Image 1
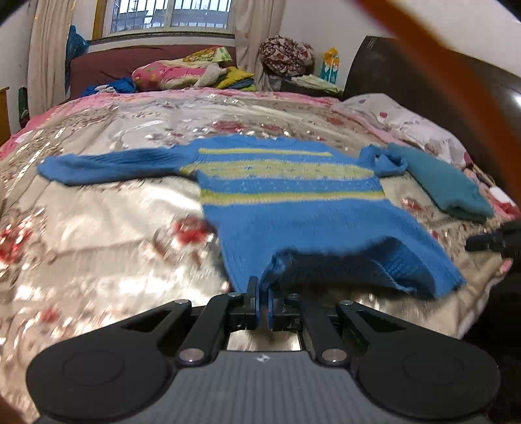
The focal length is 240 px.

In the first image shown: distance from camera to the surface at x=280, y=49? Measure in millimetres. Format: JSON {"estimate_mm": 1720}
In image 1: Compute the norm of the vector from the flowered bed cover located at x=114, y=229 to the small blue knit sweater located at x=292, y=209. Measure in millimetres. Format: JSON {"estimate_mm": 225}
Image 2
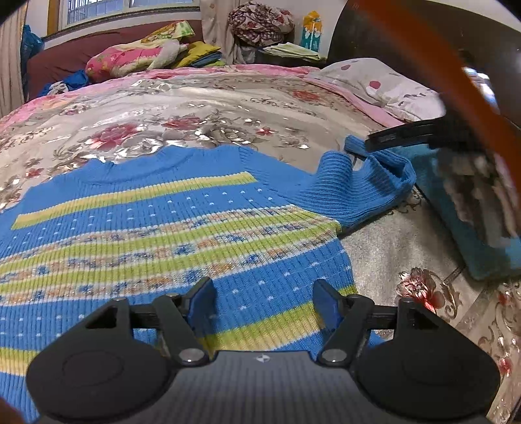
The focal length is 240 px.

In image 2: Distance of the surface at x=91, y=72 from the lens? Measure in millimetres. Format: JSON {"estimate_mm": 1091}
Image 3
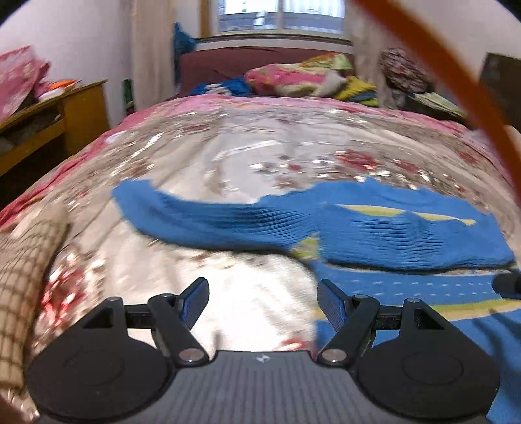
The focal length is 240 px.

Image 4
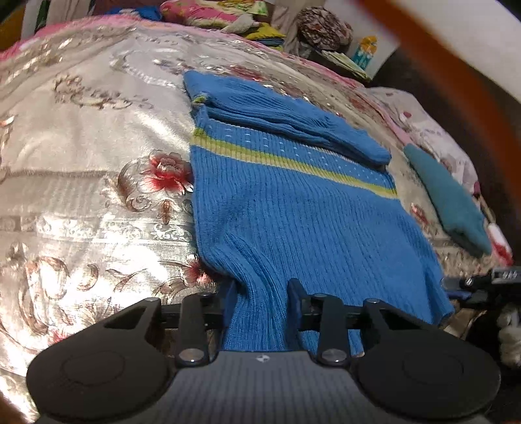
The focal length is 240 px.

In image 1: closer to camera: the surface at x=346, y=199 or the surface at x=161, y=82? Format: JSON {"estimate": "surface at x=346, y=199"}
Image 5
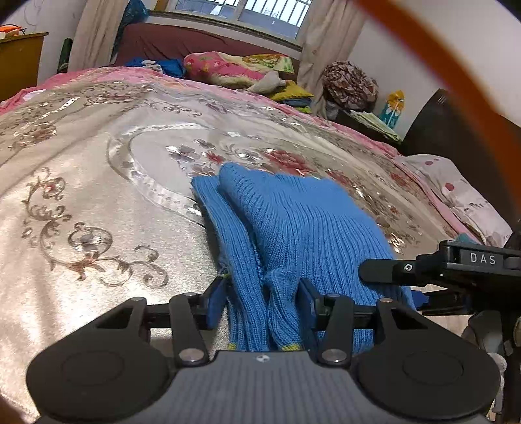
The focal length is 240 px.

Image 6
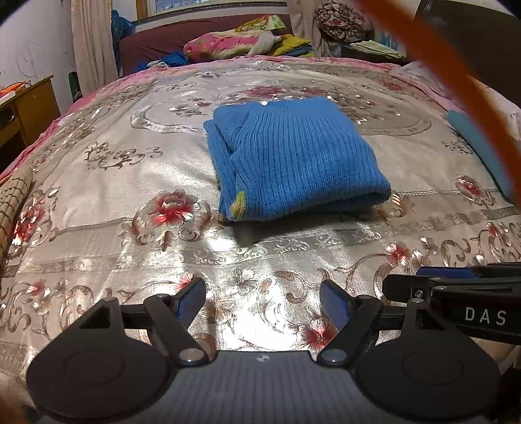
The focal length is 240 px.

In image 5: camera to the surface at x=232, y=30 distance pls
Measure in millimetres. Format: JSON {"estimate_mm": 1596}
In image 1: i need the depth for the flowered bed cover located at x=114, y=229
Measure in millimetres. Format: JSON {"estimate_mm": 243}
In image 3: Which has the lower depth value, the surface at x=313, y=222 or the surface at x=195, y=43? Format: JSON {"estimate": "surface at x=313, y=222"}
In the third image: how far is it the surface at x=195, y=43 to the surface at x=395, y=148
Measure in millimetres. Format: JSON {"estimate_mm": 2181}
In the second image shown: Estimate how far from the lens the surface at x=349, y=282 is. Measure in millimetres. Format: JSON {"estimate_mm": 176}
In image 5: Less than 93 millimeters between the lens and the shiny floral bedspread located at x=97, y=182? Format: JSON {"estimate": false}
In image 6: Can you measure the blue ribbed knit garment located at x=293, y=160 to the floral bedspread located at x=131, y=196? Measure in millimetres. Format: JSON {"estimate_mm": 186}
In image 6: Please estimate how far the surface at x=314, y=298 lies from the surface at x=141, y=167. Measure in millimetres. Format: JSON {"estimate_mm": 258}
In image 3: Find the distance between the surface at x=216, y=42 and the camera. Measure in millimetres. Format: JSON {"estimate_mm": 1776}
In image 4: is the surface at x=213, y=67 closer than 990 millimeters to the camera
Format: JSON {"estimate": true}
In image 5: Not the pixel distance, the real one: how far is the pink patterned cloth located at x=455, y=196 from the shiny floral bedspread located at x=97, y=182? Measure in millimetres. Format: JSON {"estimate_mm": 1051}
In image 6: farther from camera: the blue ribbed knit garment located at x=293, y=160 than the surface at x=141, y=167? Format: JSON {"estimate": false}
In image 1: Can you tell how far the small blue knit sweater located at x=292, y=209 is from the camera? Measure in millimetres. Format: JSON {"estimate_mm": 318}
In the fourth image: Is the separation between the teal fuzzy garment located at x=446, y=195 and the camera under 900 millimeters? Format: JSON {"estimate": true}
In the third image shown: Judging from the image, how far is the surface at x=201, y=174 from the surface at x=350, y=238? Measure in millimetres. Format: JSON {"estimate_mm": 264}
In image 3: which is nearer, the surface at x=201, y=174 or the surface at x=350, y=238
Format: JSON {"estimate": "surface at x=350, y=238"}
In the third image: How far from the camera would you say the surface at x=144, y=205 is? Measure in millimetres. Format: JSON {"estimate_mm": 296}
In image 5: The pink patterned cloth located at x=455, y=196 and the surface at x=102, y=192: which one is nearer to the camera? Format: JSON {"estimate": "surface at x=102, y=192"}
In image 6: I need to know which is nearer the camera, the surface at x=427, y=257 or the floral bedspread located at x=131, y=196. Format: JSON {"estimate": "surface at x=427, y=257"}
